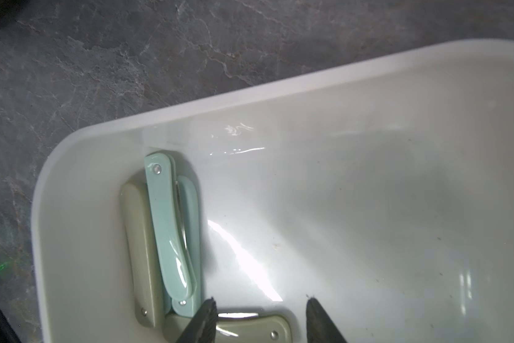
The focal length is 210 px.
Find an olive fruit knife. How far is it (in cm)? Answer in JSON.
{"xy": [139, 254], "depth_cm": 14.8}
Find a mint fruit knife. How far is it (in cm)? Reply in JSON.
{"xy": [169, 225], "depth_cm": 14.2}
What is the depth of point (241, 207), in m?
0.15
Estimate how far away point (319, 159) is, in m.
0.14
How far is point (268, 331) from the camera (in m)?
0.14
